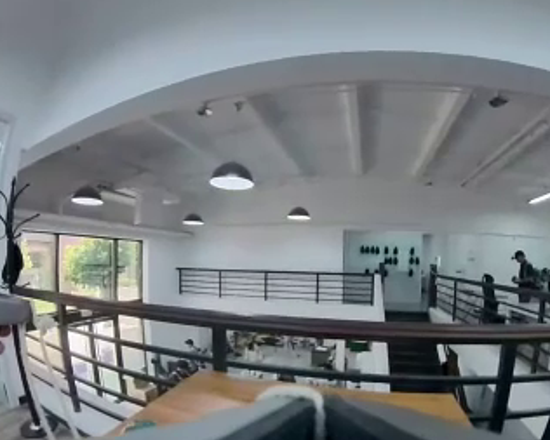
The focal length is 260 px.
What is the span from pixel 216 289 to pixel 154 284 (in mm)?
1727

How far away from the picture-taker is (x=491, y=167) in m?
4.31

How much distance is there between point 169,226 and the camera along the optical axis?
671.7 cm

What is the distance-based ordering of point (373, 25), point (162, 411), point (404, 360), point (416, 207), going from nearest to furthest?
point (162, 411)
point (373, 25)
point (404, 360)
point (416, 207)

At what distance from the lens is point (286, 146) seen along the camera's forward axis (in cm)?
528.1

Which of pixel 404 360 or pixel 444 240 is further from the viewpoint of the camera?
pixel 444 240

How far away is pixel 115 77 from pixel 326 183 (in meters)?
5.62

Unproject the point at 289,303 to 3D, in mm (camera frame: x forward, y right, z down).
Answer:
(6344, 333, 2082)

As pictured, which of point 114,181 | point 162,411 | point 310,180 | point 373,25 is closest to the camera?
point 162,411

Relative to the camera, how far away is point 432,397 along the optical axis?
0.67 metres

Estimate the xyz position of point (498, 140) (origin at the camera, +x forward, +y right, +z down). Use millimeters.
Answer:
(3632, 3825, -1602)

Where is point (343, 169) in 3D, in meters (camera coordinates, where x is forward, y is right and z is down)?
(6.303, 1.639, -1.265)

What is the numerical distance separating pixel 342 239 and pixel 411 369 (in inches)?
137.45

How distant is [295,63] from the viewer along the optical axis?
1.17 meters

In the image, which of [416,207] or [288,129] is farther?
[416,207]

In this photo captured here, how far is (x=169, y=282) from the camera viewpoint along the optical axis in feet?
23.77

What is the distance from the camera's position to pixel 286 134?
4.98 meters

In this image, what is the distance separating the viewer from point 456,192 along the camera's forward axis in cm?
559.3

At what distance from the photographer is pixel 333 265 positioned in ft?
20.96

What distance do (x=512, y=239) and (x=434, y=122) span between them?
12.686 ft

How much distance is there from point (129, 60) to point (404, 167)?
5807 mm

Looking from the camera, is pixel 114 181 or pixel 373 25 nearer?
pixel 373 25

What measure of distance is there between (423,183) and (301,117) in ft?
11.74
